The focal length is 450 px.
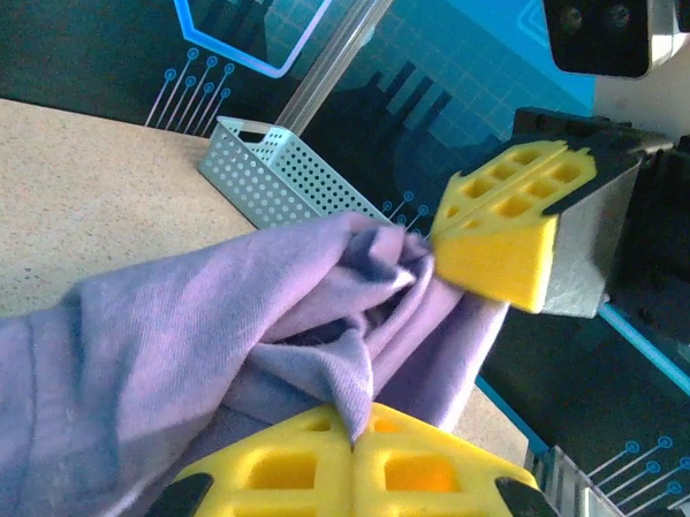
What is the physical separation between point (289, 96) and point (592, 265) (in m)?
0.77

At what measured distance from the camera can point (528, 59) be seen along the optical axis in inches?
26.77

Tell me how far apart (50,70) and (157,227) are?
0.22 metres

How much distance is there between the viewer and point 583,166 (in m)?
0.15

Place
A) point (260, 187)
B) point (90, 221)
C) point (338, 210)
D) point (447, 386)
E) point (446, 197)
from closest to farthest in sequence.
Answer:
point (447, 386)
point (446, 197)
point (90, 221)
point (260, 187)
point (338, 210)

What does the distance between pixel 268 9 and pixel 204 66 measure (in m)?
0.13

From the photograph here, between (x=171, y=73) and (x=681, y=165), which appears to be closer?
(x=681, y=165)

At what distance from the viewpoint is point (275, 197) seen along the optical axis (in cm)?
60.4

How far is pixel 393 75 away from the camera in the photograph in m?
0.78

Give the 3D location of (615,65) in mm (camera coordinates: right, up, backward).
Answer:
(91, 65, -150)

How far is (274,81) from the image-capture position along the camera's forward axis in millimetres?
776

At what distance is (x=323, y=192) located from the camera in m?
0.79

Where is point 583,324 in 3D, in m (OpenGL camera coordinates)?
(0.361, -0.099, -0.671)

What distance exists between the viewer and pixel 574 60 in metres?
0.16

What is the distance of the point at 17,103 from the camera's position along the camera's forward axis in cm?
49.8

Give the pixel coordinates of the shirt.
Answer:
(267, 321)

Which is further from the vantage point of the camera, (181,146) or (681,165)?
(181,146)

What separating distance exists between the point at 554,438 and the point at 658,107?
2.208 feet
